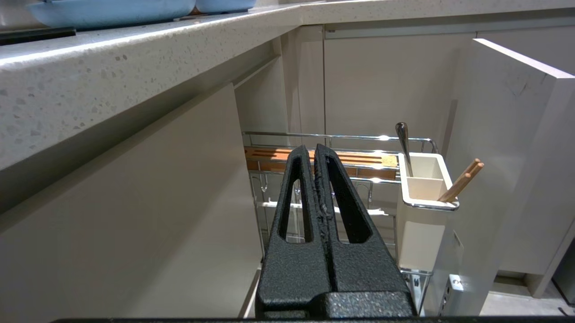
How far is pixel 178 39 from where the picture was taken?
248 millimetres

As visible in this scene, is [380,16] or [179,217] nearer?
[179,217]

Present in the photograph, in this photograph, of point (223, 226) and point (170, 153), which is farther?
point (223, 226)

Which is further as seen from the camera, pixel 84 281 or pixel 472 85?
pixel 472 85

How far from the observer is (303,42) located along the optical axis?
0.675 metres

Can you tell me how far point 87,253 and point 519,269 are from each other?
1112 mm

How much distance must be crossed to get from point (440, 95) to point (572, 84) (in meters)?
0.388

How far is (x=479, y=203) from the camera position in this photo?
0.498 meters

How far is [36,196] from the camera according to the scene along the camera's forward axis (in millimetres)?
176

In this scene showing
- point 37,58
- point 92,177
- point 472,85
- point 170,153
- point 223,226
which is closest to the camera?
point 37,58

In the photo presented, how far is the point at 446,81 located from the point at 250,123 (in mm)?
477

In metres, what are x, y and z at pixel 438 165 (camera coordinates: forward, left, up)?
(0.549, -0.287, 0.001)

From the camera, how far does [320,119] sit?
2.552 ft

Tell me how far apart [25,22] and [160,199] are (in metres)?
0.440

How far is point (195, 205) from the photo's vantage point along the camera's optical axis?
340 millimetres

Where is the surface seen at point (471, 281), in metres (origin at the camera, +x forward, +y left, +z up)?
(0.517, -0.332, -0.207)

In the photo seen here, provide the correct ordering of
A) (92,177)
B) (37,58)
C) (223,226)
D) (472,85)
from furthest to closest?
1. (472,85)
2. (223,226)
3. (92,177)
4. (37,58)

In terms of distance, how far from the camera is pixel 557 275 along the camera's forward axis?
2.971 ft

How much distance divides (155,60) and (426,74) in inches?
24.30

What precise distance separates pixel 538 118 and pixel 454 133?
0.351 metres

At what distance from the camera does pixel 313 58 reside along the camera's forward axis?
696 millimetres

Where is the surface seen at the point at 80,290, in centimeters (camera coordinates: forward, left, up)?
(20.2, 14.4, -8.7)

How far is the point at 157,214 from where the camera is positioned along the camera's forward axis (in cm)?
27.4
